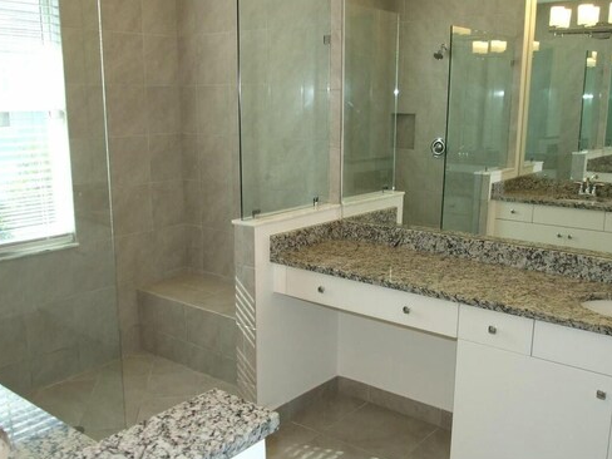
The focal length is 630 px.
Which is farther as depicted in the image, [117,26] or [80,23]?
[117,26]

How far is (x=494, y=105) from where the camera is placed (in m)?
2.65

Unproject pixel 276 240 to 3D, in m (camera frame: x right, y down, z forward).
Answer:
(-0.13, 0.05, 2.81)

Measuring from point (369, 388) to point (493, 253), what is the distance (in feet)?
3.39

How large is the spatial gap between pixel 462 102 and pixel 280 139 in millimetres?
858

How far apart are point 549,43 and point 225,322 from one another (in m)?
2.12

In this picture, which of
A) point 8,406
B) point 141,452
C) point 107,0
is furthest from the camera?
point 107,0

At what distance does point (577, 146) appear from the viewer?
2452 millimetres

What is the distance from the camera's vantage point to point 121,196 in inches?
149

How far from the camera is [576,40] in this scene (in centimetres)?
241

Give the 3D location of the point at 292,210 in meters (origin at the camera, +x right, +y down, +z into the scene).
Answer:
(-0.06, -0.09, 2.99)

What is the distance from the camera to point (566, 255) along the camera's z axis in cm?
244

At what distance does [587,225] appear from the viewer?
245 centimetres

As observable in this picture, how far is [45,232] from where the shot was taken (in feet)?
9.04

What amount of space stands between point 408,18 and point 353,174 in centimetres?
78

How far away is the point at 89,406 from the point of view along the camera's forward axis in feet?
9.44

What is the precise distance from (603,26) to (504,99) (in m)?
0.45

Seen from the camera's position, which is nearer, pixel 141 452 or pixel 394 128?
pixel 141 452

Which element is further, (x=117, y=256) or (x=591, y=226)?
(x=117, y=256)

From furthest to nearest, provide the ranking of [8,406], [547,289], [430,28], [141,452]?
[430,28] > [547,289] > [8,406] > [141,452]

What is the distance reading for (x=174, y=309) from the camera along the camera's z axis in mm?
3714

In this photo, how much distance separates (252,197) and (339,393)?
1199mm

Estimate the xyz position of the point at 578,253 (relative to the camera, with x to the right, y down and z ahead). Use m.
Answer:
(1.06, 0.10, 2.41)
